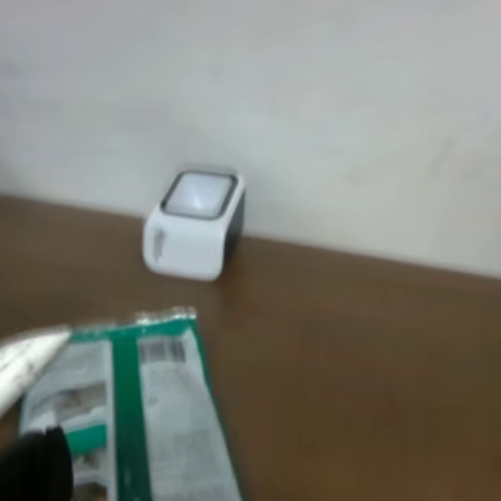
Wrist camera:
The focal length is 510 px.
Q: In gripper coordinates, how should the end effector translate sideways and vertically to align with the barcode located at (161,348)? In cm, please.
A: Move 12.3 cm to the left and 15.6 cm down.
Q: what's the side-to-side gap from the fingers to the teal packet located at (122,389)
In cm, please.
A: Something like 13.8 cm to the left.
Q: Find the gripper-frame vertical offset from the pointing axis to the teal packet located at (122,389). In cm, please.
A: It's 15.9 cm down.
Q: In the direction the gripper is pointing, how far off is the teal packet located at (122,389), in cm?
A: About 23.3 cm.
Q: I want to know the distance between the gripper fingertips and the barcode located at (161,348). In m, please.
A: Looks like 0.347 m.
